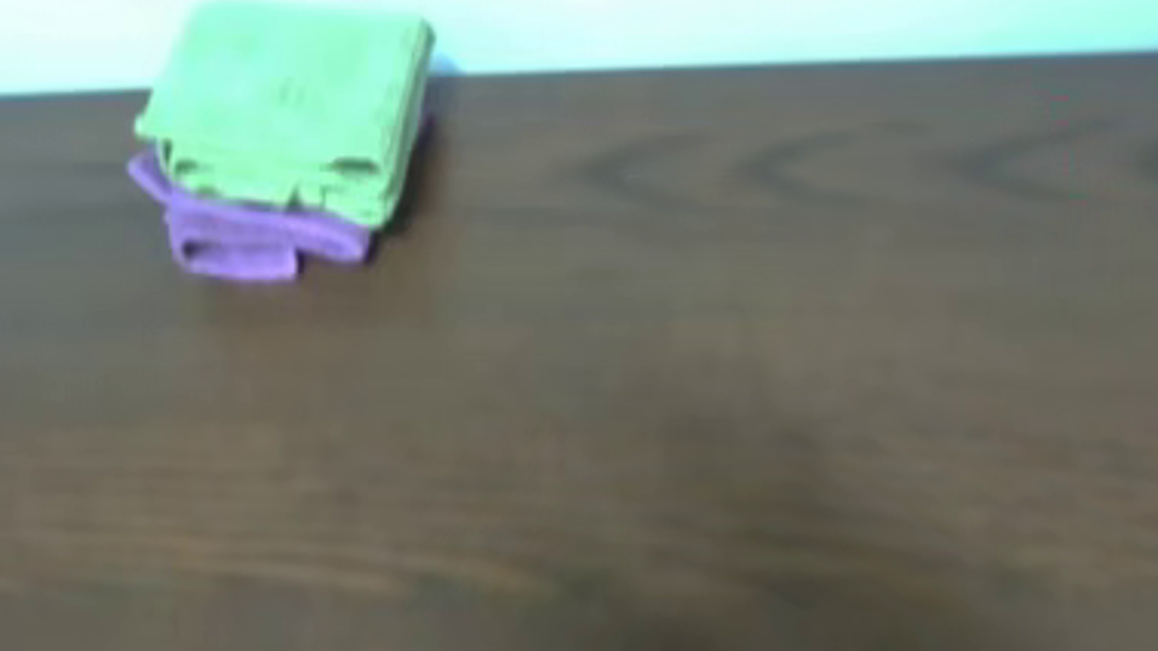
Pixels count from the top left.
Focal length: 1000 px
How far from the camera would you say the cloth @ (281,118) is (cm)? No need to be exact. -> 49
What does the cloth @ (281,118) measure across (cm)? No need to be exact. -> 13
